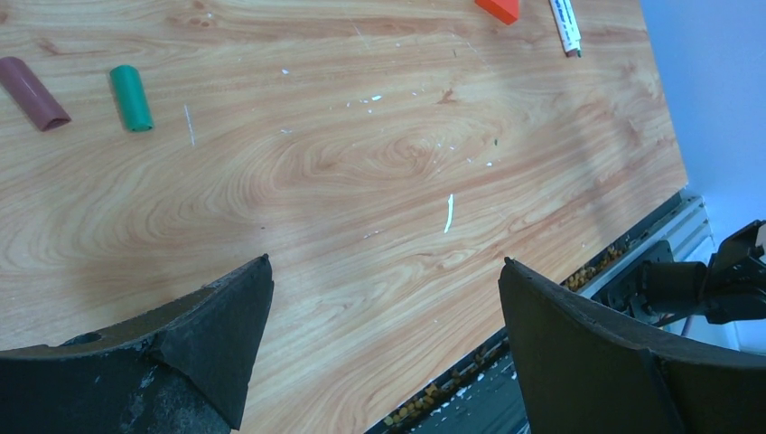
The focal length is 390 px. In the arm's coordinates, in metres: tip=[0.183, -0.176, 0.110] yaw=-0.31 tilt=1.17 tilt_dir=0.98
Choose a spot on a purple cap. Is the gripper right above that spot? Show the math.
Purple cap: pixel (23, 85)
Spot straight below the gripper: (288, 276)
Gap right in the image ≈ -0.129 m
Gap up in the image ≈ 0.076 m
Image right, in the arm's axes = (cos(yaw), sin(yaw)) = (cos(-0.31), sin(-0.31)) = (0.952, -0.305)
Image up, in the arm's axes = (-sin(yaw), cos(yaw)) = (0.305, 0.952)
Move = gap right * image right + gap up * image up = -0.129 * (0.952, -0.305) + 0.076 * (0.305, 0.952) = (-0.100, 0.112) m
New position = tip + move = (0.183, -0.176) + (-0.100, 0.112) = (0.083, -0.064) m
Distance to move = sqrt((-0.100)^2 + 0.112^2) = 0.150 m
Lined up (within 0.02 m)? 0.150 >= 0.02, so no
